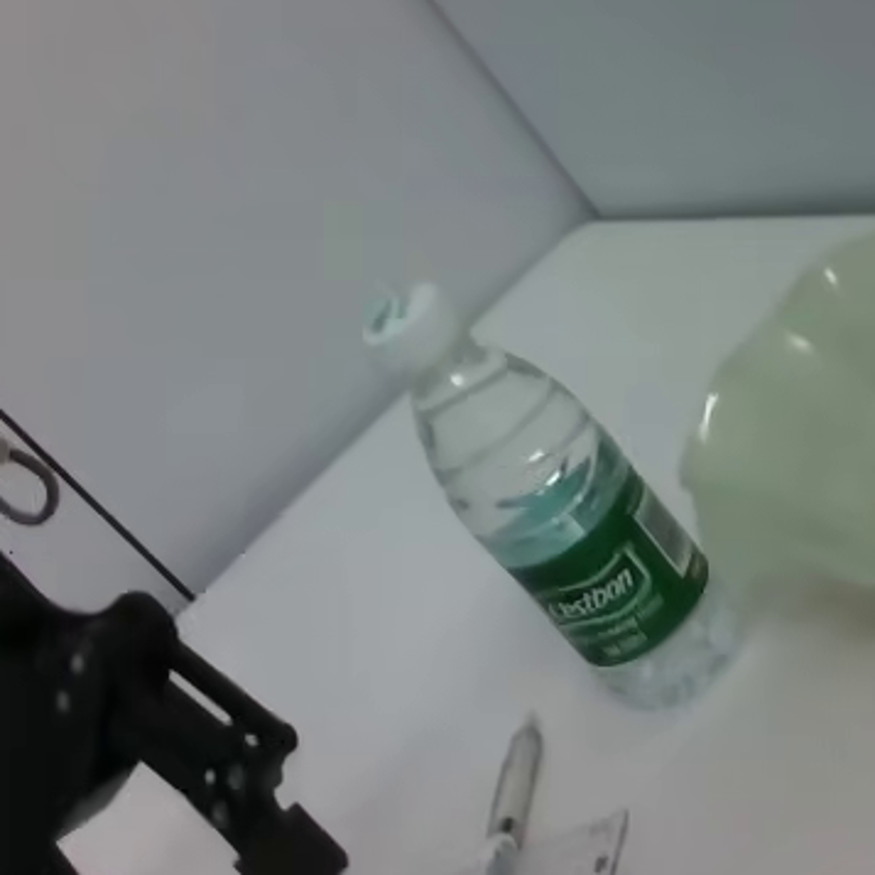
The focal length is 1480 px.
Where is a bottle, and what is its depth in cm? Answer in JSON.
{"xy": [540, 484], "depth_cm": 50.5}
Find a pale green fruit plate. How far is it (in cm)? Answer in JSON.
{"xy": [807, 479], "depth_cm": 56.8}
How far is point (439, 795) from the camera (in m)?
0.590
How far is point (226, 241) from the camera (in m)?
0.929
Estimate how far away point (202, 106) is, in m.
0.910
